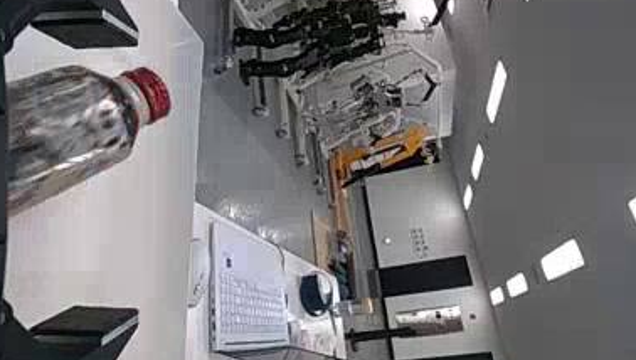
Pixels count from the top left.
(1) Which is closest to the camera between the spot at pixel <551, 106> and the spot at pixel <283, 29>?
Solution: the spot at pixel <283, 29>
(2) How far off is the spot at pixel <226, 31> from whoever took this picture (metres)? Round it.
Solution: 2.8 m
(3) What is the distance between the spot at pixel <303, 121> and the spot at pixel <540, 106>, measured point to point (metres)? Round it.
Solution: 2.6 m
(4) From the camera's point of view, which is nearer: the spot at pixel <222, 305> or the spot at pixel <303, 121>?
Solution: the spot at pixel <222, 305>
